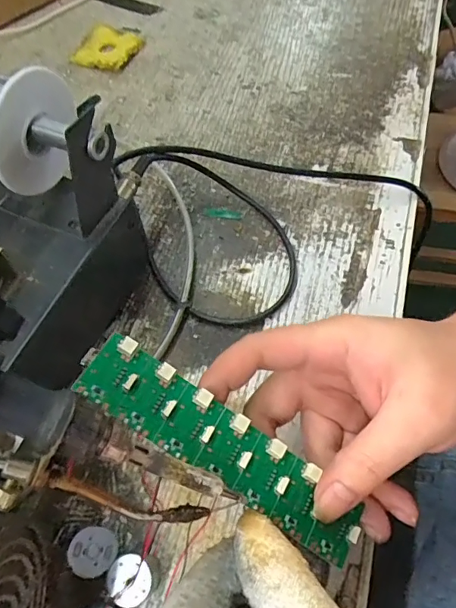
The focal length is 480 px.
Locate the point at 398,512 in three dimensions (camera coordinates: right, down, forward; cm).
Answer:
(7.9, 9.6, 22.1)

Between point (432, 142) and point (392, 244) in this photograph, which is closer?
point (392, 244)

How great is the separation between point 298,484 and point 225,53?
1.311 ft

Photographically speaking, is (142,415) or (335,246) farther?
(335,246)

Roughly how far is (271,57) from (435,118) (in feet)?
1.64

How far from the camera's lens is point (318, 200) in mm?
369

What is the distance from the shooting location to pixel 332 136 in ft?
1.31

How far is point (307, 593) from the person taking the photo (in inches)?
6.35

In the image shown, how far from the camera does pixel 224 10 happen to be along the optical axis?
1.607 ft

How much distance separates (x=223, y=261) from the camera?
0.34 metres

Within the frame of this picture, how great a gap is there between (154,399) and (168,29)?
1.369ft

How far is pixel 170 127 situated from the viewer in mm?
413

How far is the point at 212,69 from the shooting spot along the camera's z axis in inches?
17.51

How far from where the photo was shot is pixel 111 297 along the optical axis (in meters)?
0.33

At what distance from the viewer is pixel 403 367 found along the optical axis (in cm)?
21.0

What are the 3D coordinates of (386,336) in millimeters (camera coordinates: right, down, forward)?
(72, 15, 216)

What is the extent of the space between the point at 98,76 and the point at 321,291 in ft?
0.98

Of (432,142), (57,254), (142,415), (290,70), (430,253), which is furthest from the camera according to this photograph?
(430,253)

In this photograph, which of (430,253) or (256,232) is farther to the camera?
(430,253)

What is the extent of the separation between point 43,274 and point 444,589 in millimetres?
326

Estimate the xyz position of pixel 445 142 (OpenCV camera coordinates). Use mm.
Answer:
(363, -270, 796)

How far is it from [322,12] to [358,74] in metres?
0.10

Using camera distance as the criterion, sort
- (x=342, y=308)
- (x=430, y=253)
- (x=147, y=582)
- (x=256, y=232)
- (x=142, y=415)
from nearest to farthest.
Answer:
(x=142, y=415) < (x=147, y=582) < (x=342, y=308) < (x=256, y=232) < (x=430, y=253)
